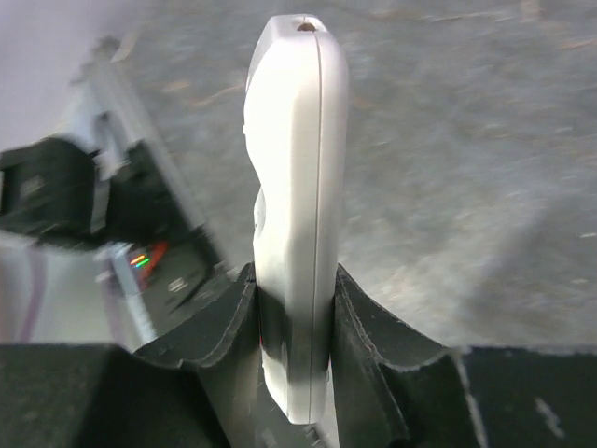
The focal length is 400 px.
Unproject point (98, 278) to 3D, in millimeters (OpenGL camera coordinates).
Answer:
(-239, -65, -479)

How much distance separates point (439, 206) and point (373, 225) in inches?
1.91

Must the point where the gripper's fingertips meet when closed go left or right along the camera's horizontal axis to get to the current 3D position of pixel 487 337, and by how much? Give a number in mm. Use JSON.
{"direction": "right", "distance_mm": 114}

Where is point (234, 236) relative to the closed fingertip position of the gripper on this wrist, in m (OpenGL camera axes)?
(-0.057, 0.006, -0.220)

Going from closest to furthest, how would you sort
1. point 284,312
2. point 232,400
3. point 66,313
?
1. point 232,400
2. point 284,312
3. point 66,313

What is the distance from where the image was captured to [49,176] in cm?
30.9

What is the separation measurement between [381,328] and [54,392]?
0.066 m

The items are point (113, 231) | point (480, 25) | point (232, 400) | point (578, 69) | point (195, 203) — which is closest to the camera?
point (232, 400)

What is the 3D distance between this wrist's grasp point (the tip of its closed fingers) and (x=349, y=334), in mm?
67

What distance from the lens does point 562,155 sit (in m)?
0.232

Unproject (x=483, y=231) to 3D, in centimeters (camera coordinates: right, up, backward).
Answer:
(11.6, -0.4, -25.0)

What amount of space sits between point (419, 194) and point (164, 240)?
0.256 m

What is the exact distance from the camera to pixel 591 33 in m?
0.233

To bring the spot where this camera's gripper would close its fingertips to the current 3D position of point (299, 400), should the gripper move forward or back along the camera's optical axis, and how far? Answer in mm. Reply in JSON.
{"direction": "back", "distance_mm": 29}

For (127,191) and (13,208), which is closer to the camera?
(13,208)

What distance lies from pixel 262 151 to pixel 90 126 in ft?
1.775

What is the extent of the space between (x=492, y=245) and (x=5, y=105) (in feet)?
2.116

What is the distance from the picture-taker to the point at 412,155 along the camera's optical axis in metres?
0.284

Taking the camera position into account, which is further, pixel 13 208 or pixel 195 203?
pixel 195 203

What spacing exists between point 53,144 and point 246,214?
0.538ft

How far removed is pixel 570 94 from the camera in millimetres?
234

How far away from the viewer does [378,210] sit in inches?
11.51

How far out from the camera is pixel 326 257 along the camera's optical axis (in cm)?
9.8

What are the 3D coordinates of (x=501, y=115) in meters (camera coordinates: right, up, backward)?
(0.129, 0.069, -0.254)

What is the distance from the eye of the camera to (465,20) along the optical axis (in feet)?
0.906

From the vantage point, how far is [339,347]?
0.099 meters
